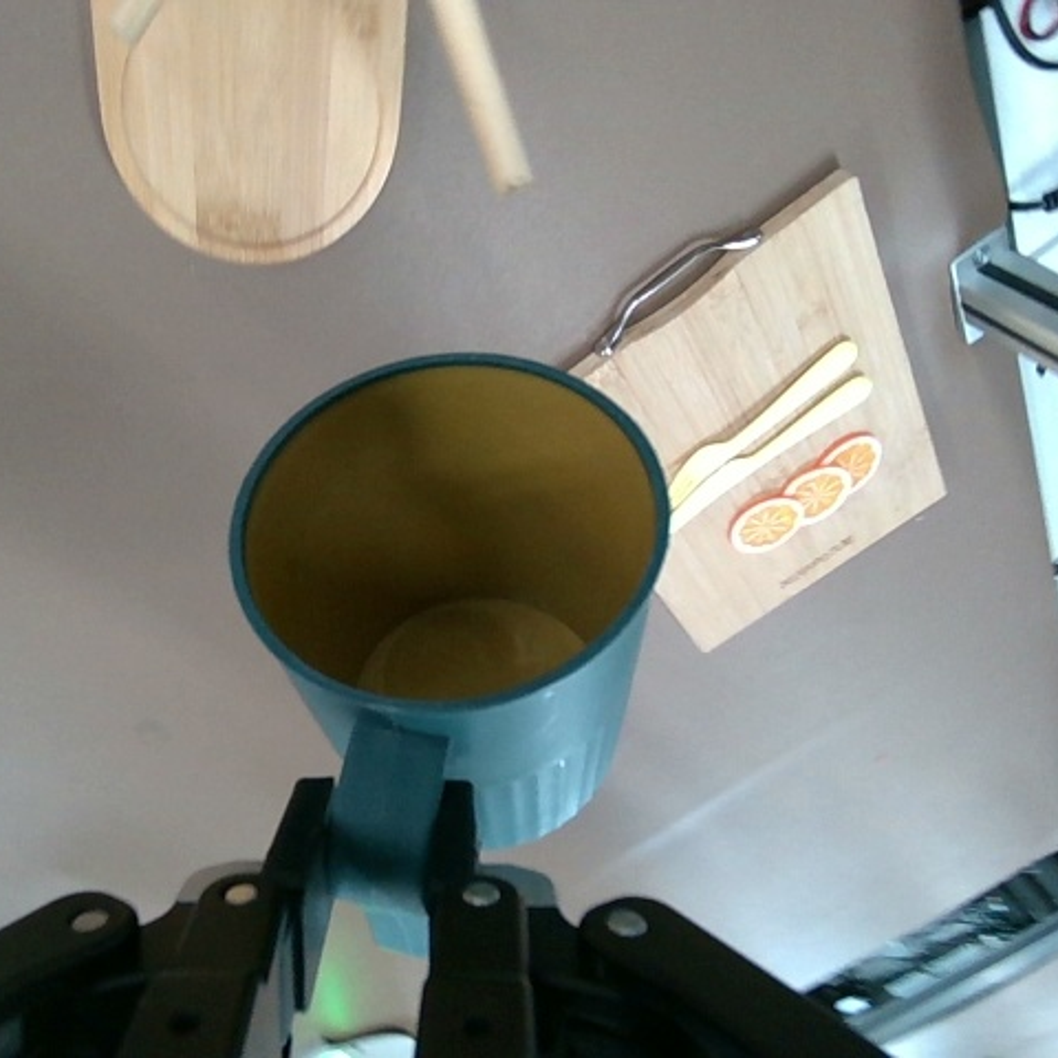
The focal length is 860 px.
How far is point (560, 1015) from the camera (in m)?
0.108
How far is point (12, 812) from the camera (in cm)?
65.0
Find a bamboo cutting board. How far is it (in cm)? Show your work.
Location: (247, 111)
Edges: (104, 132), (397, 132)
Size in pixels = 397 − 104 = 293 px
Real size ≈ 13.6 cm
Distance = focal length × real size / size in pixels = 860 × 13.6 / 293 = 39.9 cm
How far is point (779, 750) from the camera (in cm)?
92.4
